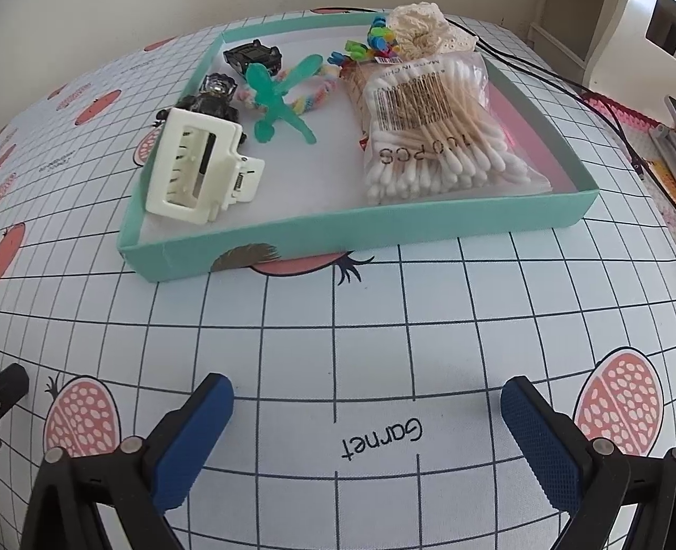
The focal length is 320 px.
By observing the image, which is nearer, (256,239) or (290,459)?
(290,459)

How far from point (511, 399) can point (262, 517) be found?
0.322 feet

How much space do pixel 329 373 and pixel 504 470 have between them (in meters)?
0.08

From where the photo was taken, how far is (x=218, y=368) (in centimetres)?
12.0

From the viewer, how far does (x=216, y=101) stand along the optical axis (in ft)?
0.56

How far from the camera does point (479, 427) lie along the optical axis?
0.335 feet

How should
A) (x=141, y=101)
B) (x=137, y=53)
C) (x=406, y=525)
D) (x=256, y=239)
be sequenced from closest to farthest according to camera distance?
(x=406, y=525) < (x=256, y=239) < (x=141, y=101) < (x=137, y=53)

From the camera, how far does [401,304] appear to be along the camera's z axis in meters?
0.13

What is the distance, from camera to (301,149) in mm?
179

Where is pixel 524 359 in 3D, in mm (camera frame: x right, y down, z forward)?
(76, 34, 113)

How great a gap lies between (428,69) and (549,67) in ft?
0.96

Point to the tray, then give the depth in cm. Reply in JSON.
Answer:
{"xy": [359, 237], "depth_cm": 13.3}

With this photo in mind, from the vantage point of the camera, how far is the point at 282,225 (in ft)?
0.39

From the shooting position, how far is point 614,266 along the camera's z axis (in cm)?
13.1

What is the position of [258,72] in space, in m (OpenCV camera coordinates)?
(-0.045, -0.108, 0.146)

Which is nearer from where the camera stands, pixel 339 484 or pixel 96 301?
pixel 339 484

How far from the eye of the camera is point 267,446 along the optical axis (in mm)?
104

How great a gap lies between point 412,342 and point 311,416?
48 mm
